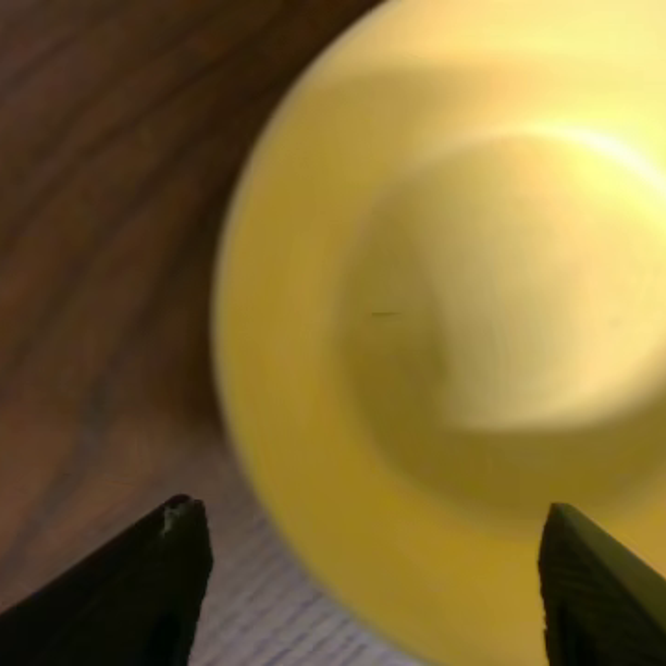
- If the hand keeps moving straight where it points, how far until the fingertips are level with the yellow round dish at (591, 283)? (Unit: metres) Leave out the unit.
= 0.06
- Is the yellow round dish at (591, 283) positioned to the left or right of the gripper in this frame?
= right
